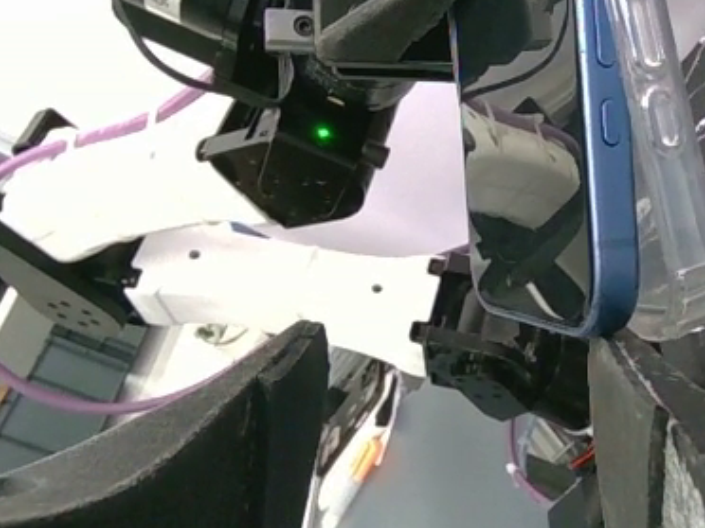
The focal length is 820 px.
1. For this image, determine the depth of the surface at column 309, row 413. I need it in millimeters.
138
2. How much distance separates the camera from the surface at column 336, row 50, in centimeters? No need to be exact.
21
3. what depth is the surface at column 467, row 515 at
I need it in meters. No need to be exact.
0.67
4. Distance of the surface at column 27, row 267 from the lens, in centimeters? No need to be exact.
51
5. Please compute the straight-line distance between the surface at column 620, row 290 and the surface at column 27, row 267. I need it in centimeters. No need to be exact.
45
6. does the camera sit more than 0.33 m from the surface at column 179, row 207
yes
